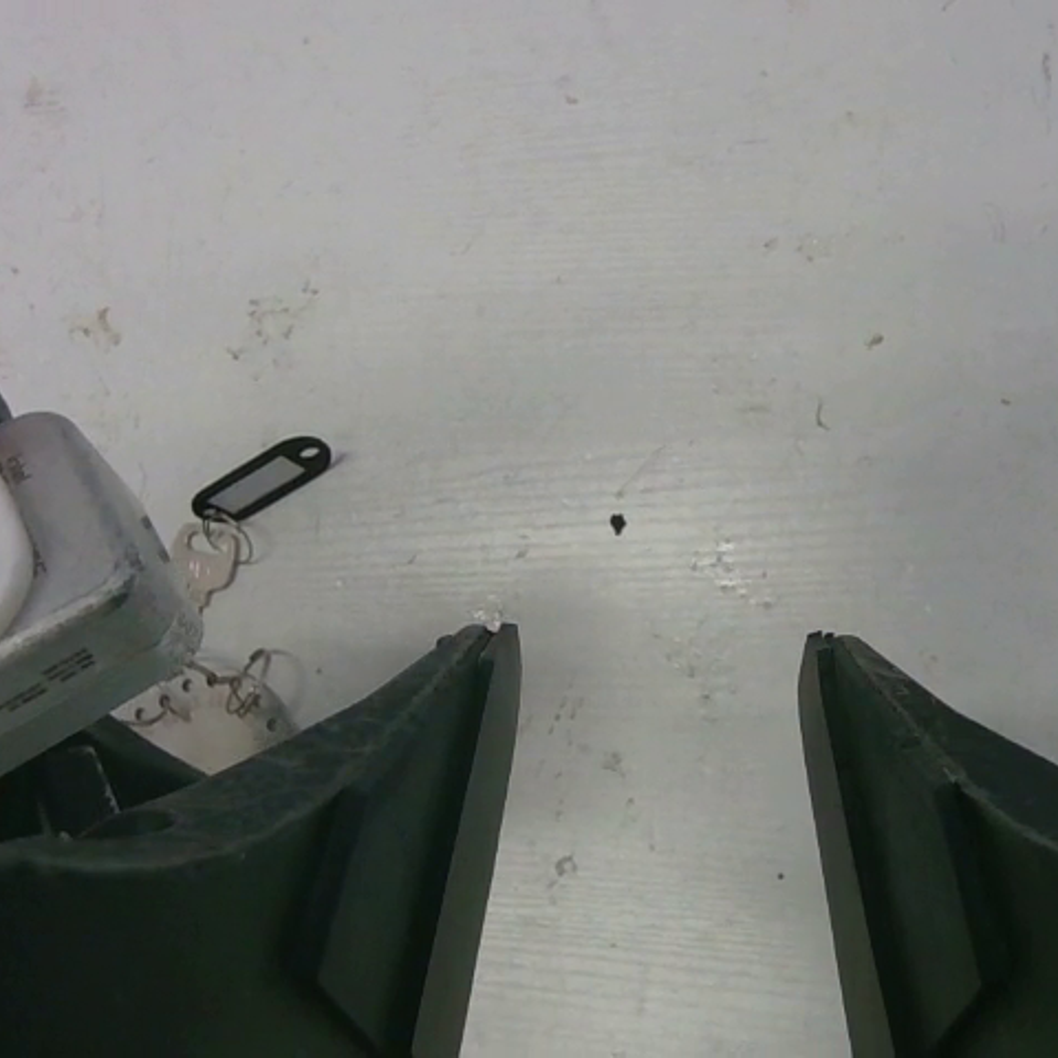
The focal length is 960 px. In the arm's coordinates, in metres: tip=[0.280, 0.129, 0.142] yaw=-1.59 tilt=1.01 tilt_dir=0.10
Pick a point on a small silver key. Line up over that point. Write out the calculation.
Small silver key: pixel (203, 567)
Where the gripper would land: (746, 648)
Gap right in the picture ≈ -0.182 m
Gap up in the picture ≈ 0.026 m
Picture right, in the arm's axes = (cos(yaw), sin(yaw)) = (cos(-1.59), sin(-1.59)) = (-0.019, -1.000)
Picture up, in the arm's axes = (-sin(yaw), cos(yaw)) = (1.000, -0.019)
Move = gap right × picture right + gap up × picture up = -0.182 × (-0.019, -1.000) + 0.026 × (1.000, -0.019) = (0.029, 0.182) m
Target = tip + move = (0.280, 0.129) + (0.029, 0.182) = (0.309, 0.311) m
Distance to move = √(0.029² + 0.182²) = 0.184 m
Already lined up (within 0.02 m)? 0.184 ≥ 0.02, so no
